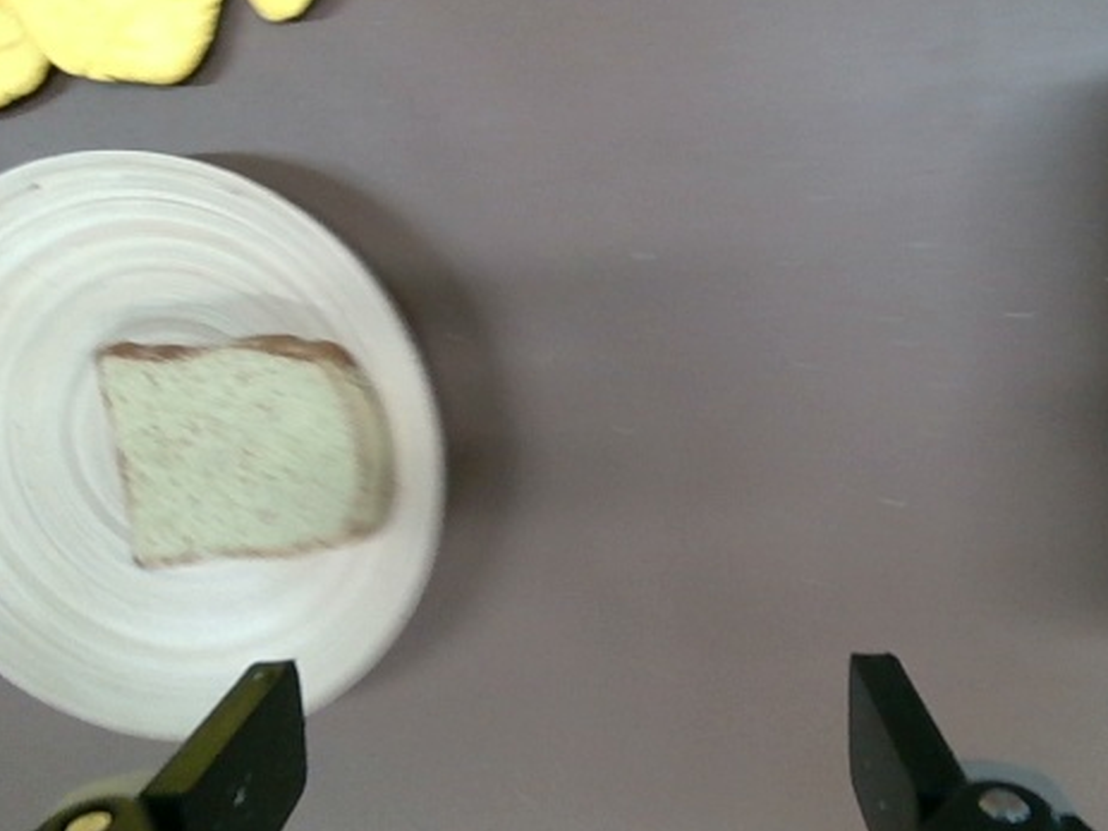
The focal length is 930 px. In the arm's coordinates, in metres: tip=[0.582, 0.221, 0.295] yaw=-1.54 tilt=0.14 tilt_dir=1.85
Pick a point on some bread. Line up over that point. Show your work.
Bread: at (252, 441)
Spot straight below the gripper: (693, 365)
Offset right in the picture ≈ -0.213 m
Offset up in the picture ≈ -0.033 m
Picture right, in the arm's axes = (cos(yaw), sin(yaw)) = (cos(-1.54), sin(-1.54)) = (0.031, -1.000)
Picture up, in the arm's axes = (-sin(yaw), cos(yaw)) = (1.000, 0.031)
Move = offset right * picture right + offset up * picture up = -0.213 * (0.031, -1.000) + (-0.033) * (1.000, 0.031) = (-0.040, 0.212) m
New position = tip + move = (0.582, 0.221) + (-0.040, 0.212) = (0.542, 0.433) m
Length of the move = sqrt((-0.040)^2 + 0.212^2) = 0.216 m
Lined up already (within 0.02 m)? 0.216 >= 0.02, so no
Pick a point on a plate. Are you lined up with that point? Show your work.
Plate: at (70, 255)
Spot straight below the gripper: (693, 365)
Offset right in the picture ≈ -0.307 m
Offset up in the picture ≈ 0.057 m
Picture right, in the arm's axes = (cos(yaw), sin(yaw)) = (cos(-1.54), sin(-1.54)) = (0.031, -1.000)
Picture up, in the arm's axes = (-sin(yaw), cos(yaw)) = (1.000, 0.031)
Move = offset right * picture right + offset up * picture up = -0.307 * (0.031, -1.000) + 0.057 * (1.000, 0.031) = (0.047, 0.309) m
New position = tip + move = (0.582, 0.221) + (0.047, 0.309) = (0.629, 0.530) m
Length of the move = sqrt(0.047^2 + 0.309^2) = 0.313 m
Lined up (within 0.02 m)? 0.313 >= 0.02, so no
